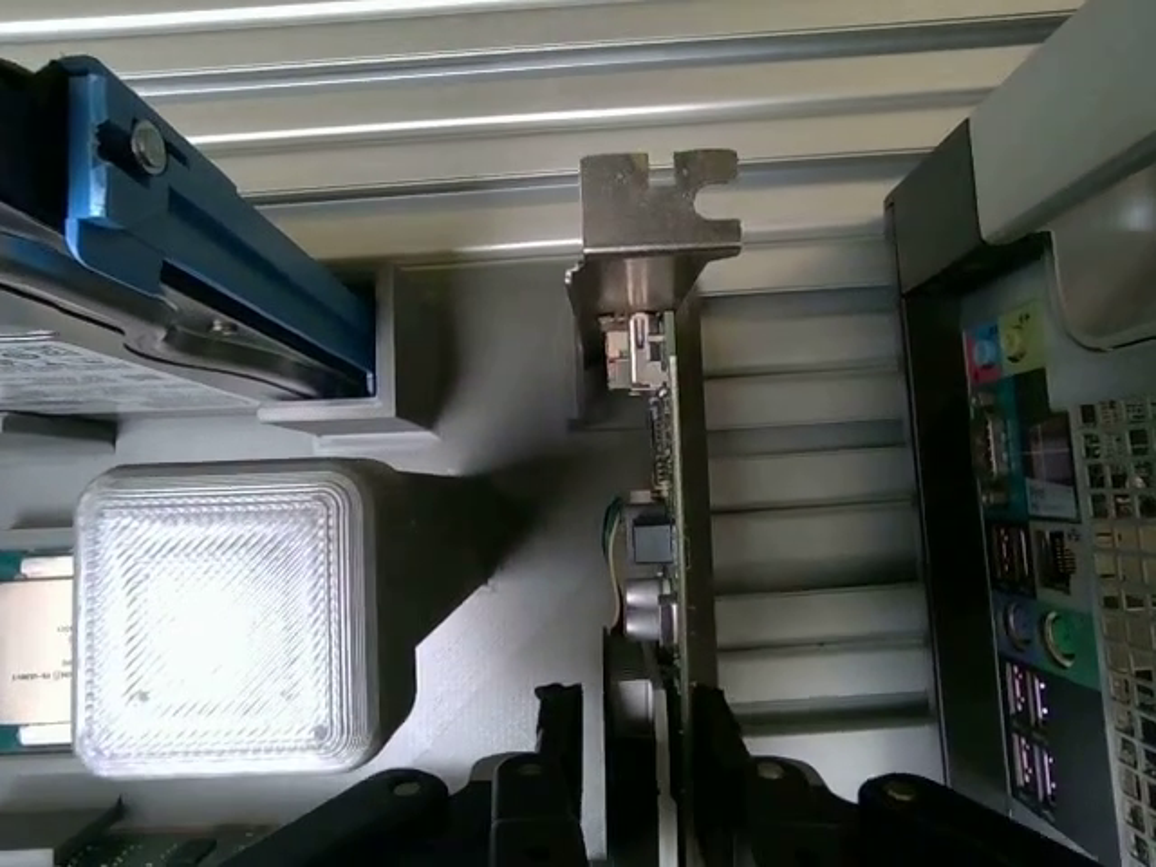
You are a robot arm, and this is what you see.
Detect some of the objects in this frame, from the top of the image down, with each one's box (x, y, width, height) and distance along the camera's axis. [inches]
1. blue metal device: [0, 58, 376, 345], 3.1 in
2. square white light: [74, 466, 307, 312], 2.4 in

